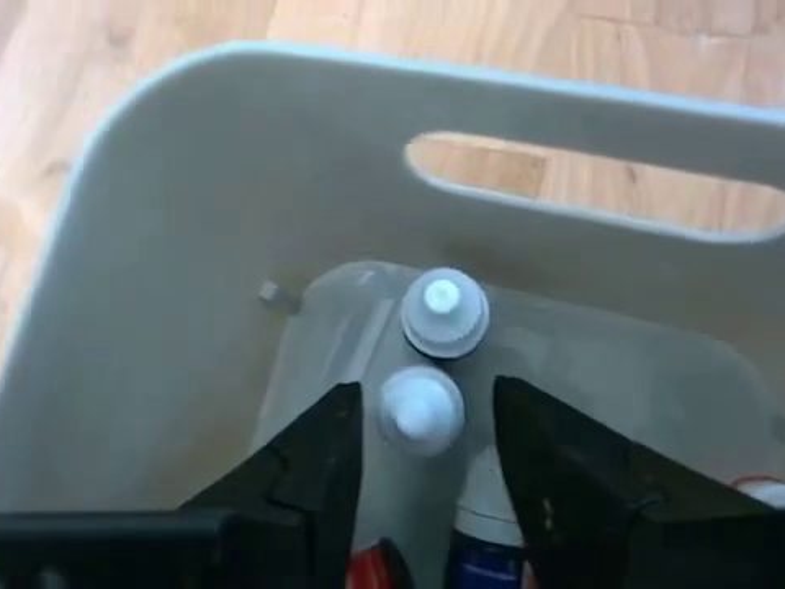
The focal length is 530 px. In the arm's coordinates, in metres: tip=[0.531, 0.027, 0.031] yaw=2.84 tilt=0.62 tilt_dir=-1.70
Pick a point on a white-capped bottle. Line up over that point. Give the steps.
White-capped bottle: pixel (421, 406)
Going straight down, the gripper lands at: (424, 392)
Error right in the image ≈ -0.001 m
Error up in the image ≈ -0.003 m
Image right, in the arm's axes = (cos(yaw), sin(yaw)) = (cos(2.84), sin(2.84)) = (-0.955, 0.297)
Image up, in the arm's axes = (-sin(yaw), cos(yaw)) = (-0.297, -0.955)
Move = error right * image right + error up * image up = -0.001 * (-0.955, 0.297) + (-0.003) * (-0.297, -0.955) = (0.002, 0.003) m
Target = tip + move = (0.531, 0.027) + (0.002, 0.003) = (0.533, 0.030) m
Length of the move = sqrt(0.002^2 + 0.003^2) = 0.004 m
Lined up before moving (within 0.02 m)? 0.004 < 0.02, so yes
